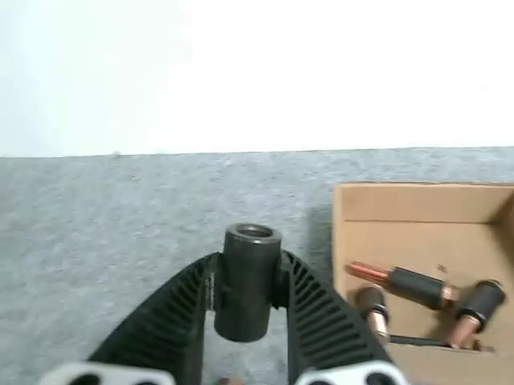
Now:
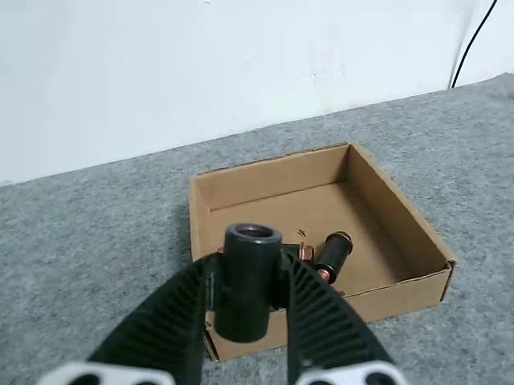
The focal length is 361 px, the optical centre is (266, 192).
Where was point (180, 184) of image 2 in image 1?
[315, 187]
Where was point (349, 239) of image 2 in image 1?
[503, 290]
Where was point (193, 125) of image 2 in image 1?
[336, 132]
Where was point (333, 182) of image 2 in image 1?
[486, 223]
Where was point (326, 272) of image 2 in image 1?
[475, 320]
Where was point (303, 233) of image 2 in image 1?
[443, 270]
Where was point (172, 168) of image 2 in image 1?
[308, 169]
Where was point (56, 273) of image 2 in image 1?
[197, 242]
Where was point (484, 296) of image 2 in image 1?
out of view
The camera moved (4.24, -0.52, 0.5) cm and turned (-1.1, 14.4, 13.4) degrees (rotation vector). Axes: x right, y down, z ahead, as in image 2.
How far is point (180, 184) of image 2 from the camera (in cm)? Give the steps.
In image 1: (315, 187)
Lens distortion: small
Corrected for the turn = (315, 187) rotated by (1.1, -14.4, -13.4) degrees = (221, 180)
Disparity in x = 221 − 180 = 41 px
Pixels from centre = 221 − 266 = -45 px
Depth = (focal length × move right − pixels from centre × move ahead) ÷ disparity = (361 × 4.24 − (-45) × 0.5) ÷ 41 = (1530.64 − (-22.5)) ÷ 41 = 1553.14 ÷ 41 = 37.9 cm
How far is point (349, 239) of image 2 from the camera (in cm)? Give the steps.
In image 1: (503, 290)
Lens distortion: small
Corrected for the turn = (503, 290) rotated by (1.1, -14.4, -13.4) degrees = (402, 231)
Disparity in x = 402 − 349 = 53 px
Pixels from centre = 402 − 266 = 136 px
Depth = (focal length × move right − pixels from centre × move ahead) ÷ disparity = (361 × 4.24 − 136 × 0.5) ÷ 53 = (1530.64 − 68) ÷ 53 = 1462.64 ÷ 53 = 27.6 cm
